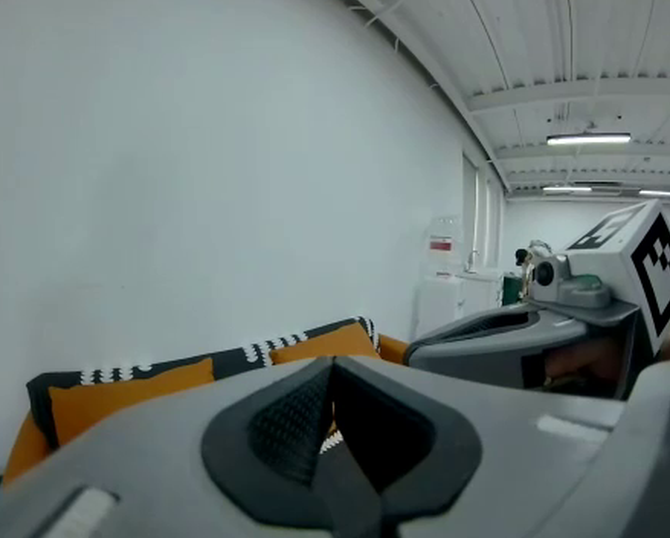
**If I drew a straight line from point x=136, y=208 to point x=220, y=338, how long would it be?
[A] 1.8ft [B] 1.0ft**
[A] 1.8ft

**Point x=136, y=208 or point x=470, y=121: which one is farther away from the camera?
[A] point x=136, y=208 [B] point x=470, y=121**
[B] point x=470, y=121

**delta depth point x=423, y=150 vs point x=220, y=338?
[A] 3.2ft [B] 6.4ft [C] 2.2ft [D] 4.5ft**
[A] 3.2ft

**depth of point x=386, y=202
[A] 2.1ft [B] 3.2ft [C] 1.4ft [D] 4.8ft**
[D] 4.8ft

